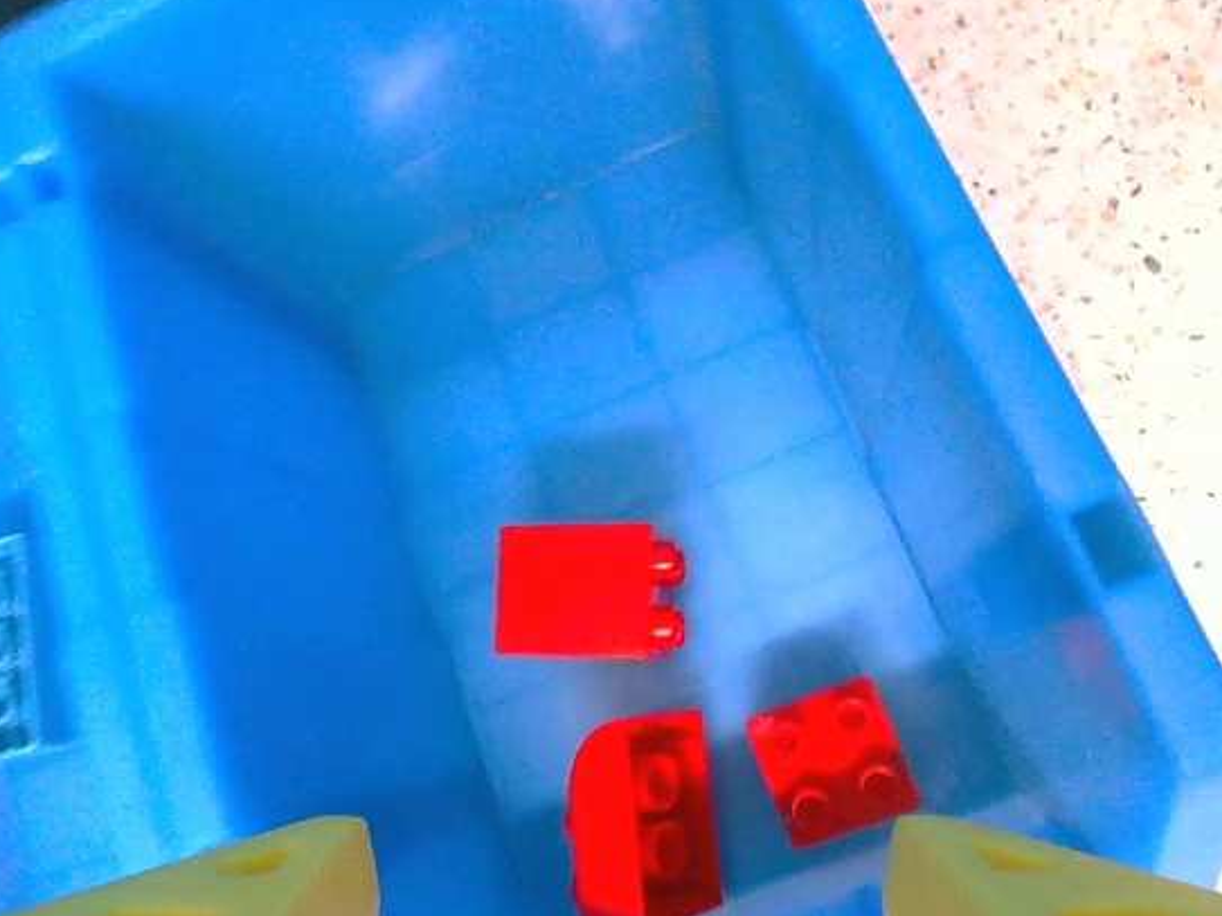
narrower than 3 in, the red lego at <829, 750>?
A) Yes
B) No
A
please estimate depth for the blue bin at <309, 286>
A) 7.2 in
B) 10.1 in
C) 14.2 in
B
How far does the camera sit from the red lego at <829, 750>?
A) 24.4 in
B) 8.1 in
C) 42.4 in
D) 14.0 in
B
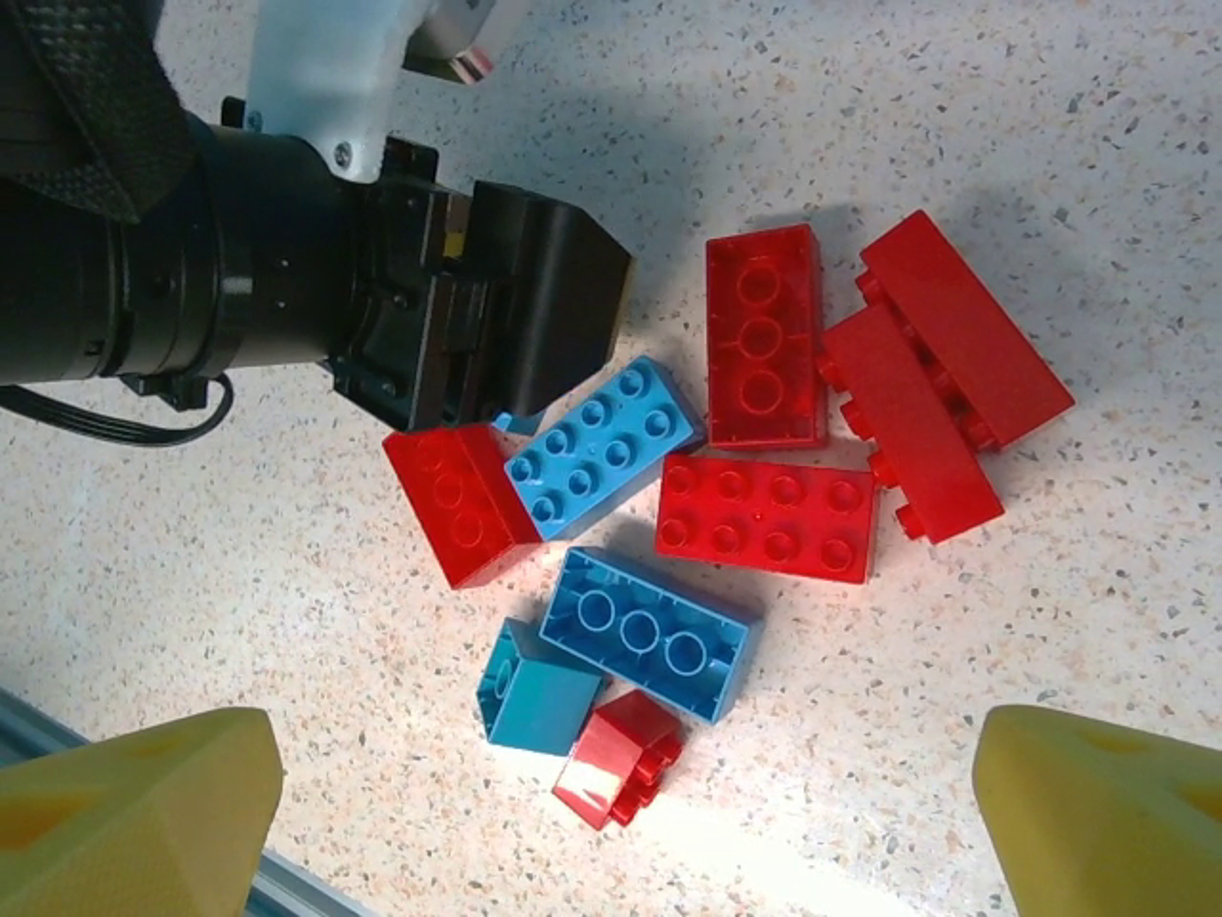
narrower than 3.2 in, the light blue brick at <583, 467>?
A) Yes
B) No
A
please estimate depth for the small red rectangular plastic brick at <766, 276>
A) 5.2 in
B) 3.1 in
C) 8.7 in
C
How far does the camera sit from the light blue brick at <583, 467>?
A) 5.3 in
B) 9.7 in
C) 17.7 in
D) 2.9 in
B
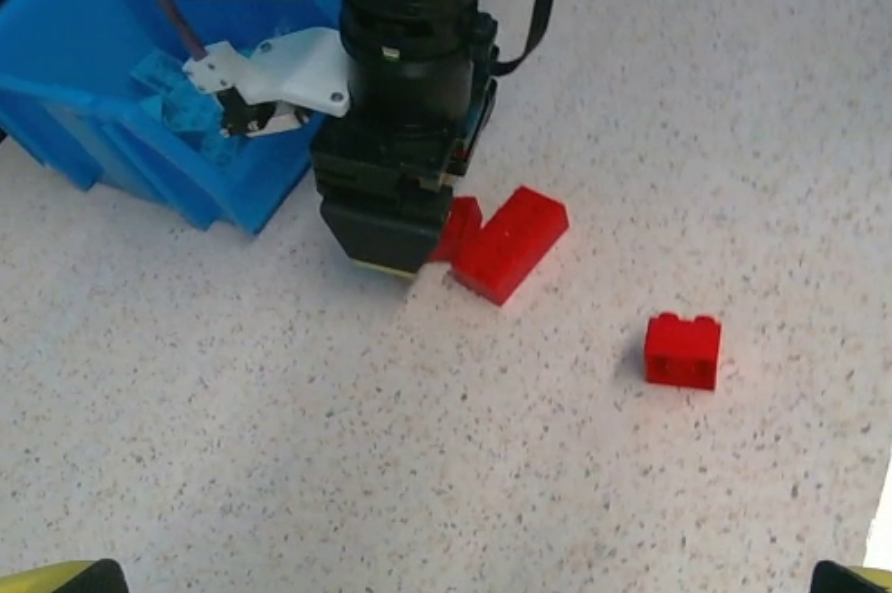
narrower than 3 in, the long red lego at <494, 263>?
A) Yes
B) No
A
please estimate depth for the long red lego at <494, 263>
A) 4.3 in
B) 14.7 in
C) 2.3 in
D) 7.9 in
B
